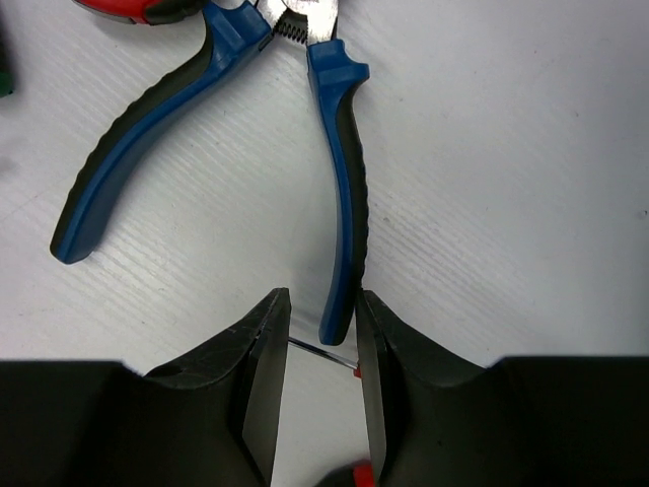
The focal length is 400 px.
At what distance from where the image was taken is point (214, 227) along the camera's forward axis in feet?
0.507

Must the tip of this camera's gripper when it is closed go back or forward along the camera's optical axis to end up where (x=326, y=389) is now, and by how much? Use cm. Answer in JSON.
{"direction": "forward", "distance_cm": 2.6}

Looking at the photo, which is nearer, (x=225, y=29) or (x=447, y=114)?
(x=225, y=29)

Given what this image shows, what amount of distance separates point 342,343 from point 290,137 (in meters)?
0.087

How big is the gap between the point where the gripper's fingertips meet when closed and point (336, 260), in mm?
17

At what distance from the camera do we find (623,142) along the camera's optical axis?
0.513 ft

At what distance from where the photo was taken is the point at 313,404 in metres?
0.177

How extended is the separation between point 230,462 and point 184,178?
4.32 inches

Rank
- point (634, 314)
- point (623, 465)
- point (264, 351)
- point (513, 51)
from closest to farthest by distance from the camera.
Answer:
point (623, 465) < point (264, 351) < point (513, 51) < point (634, 314)

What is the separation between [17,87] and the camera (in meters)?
0.137

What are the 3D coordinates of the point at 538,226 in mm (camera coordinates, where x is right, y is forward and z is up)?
(89, 163, 6)

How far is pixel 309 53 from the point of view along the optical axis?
5.08 inches

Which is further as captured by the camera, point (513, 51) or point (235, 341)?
point (513, 51)

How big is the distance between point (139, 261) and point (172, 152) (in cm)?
4.5

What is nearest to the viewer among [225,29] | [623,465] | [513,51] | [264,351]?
[623,465]

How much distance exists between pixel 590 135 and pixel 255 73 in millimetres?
131

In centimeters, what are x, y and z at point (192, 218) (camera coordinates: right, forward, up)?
(-4.9, 15.3, 0.9)

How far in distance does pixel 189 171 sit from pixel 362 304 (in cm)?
8.1

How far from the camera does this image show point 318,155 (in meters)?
0.150

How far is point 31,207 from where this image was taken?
0.486 feet

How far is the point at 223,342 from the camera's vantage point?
93mm

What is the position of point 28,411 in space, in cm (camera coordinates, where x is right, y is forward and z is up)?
(-2.3, 3.2, -1.4)

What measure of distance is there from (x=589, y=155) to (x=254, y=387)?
0.516 ft

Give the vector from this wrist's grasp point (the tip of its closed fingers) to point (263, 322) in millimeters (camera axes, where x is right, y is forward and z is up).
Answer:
(-16, -42, -1)

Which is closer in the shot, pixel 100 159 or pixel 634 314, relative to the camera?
pixel 100 159

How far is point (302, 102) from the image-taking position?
5.72 inches

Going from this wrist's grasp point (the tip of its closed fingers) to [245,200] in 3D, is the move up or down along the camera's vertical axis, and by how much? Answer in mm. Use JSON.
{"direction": "up", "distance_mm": 37}
